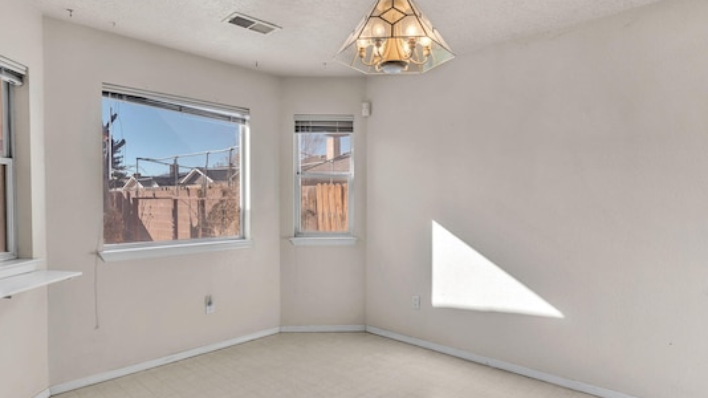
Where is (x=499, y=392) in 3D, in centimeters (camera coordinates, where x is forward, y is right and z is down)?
(278, 99, 132)

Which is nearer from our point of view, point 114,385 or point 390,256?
point 114,385

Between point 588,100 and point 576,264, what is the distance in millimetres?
1118

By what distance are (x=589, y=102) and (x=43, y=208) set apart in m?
3.67

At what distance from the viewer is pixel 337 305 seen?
164 inches

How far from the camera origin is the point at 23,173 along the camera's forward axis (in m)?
2.69

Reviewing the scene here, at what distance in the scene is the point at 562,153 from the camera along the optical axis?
291 centimetres

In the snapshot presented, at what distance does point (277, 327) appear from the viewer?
4.16m

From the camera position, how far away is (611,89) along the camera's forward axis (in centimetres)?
269

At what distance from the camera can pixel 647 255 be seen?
8.35 feet

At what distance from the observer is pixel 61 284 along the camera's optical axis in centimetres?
288

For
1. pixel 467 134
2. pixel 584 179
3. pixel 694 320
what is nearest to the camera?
pixel 694 320

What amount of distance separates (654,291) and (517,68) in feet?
5.83

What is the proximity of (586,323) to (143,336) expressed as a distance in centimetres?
325

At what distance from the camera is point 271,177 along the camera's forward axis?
13.4 ft

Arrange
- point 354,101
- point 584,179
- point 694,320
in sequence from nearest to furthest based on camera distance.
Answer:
point 694,320 → point 584,179 → point 354,101

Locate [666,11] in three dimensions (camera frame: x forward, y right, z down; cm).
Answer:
(248, 186, -112)

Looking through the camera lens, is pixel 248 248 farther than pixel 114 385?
Yes

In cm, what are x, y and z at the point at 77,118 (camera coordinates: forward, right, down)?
(298, -190, -55)

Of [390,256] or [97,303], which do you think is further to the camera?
[390,256]

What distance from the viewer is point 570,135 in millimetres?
2872

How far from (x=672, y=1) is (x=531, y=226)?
1.60m

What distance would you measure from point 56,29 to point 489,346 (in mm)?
3824
